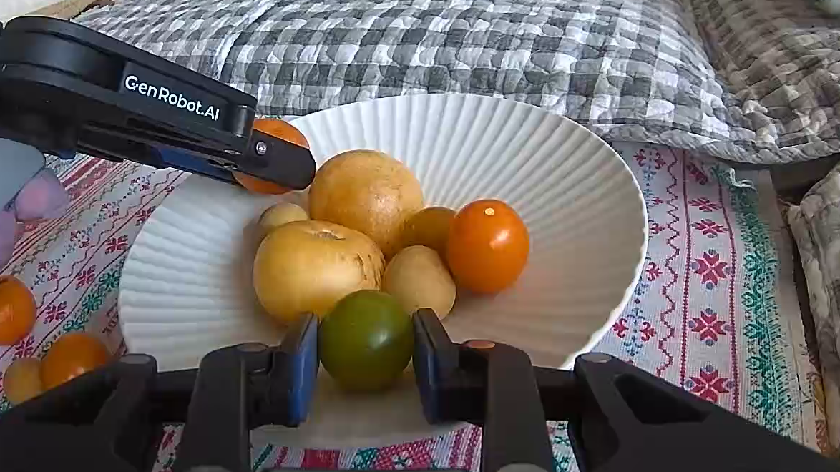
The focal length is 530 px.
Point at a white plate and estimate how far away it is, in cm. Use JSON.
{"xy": [187, 300], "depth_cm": 20.4}
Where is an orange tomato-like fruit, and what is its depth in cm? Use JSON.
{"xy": [485, 235], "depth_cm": 17.8}
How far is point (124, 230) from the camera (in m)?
0.307
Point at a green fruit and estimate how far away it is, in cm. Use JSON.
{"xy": [366, 332], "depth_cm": 13.2}
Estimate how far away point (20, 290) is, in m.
0.240
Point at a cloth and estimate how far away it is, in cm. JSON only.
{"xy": [716, 58], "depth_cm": 32.9}
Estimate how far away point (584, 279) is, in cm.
16.8
